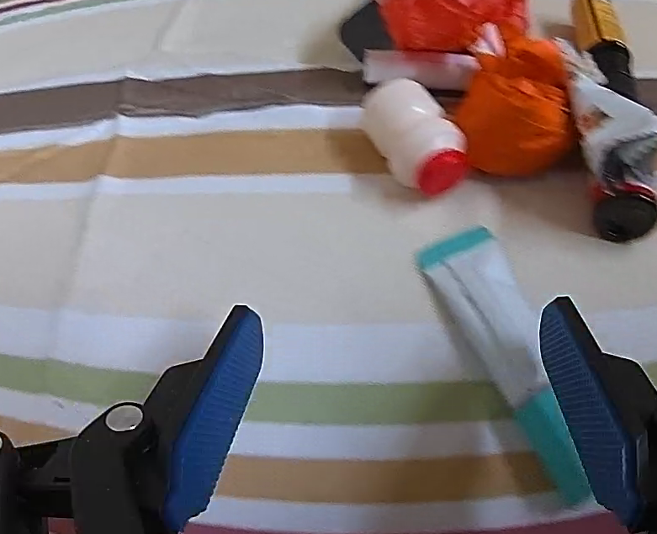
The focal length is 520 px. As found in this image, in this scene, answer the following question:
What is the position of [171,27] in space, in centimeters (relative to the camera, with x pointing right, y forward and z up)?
(-8.9, 24.8, 12.5)

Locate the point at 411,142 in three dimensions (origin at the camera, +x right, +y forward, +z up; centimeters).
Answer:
(2.6, 15.8, 3.9)

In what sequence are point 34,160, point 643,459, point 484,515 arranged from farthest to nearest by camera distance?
point 34,160 > point 484,515 > point 643,459

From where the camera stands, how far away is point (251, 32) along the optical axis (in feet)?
0.78

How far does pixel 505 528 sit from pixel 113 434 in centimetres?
9.1

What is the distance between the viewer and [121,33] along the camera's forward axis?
0.825ft

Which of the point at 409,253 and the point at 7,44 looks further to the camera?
the point at 7,44

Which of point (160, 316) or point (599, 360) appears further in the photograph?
point (160, 316)

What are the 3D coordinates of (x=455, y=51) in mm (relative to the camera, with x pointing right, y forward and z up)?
(47, 179, 81)

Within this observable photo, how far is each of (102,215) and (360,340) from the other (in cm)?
10.5

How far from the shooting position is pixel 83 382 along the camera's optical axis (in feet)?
0.46

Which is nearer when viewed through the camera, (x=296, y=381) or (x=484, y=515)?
(x=484, y=515)

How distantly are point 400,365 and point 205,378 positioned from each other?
0.06 m

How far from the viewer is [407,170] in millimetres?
160

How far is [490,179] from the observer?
0.17m

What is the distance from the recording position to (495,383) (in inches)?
5.12

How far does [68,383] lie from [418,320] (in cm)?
10.7

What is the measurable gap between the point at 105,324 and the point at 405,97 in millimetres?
123

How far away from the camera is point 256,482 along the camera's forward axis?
0.12 meters

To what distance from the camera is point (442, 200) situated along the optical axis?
0.552 ft

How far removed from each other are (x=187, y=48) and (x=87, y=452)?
21.3 cm

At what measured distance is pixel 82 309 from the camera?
0.15 m

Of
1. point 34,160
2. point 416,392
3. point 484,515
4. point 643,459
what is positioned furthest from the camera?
point 34,160
